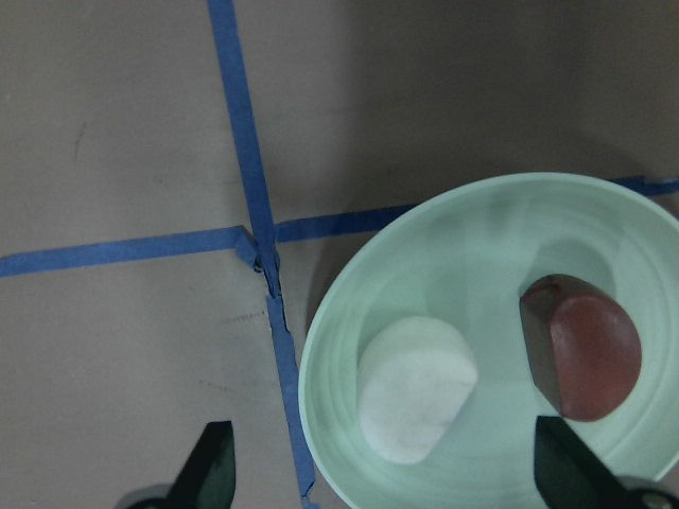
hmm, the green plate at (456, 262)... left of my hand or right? right
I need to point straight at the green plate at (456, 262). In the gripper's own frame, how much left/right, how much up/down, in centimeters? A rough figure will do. right 4 centimeters, then up 5 centimeters
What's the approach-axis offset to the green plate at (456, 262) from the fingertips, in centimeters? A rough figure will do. 7 centimeters
